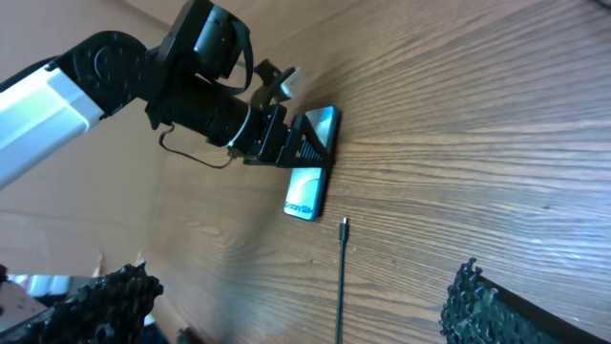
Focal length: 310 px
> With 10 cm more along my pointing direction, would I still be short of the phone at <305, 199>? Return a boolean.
True
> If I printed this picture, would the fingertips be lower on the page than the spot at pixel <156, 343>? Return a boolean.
False
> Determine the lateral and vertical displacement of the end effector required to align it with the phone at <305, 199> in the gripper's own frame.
Right by 0.2 cm, down by 13.2 cm
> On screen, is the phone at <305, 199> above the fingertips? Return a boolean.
True
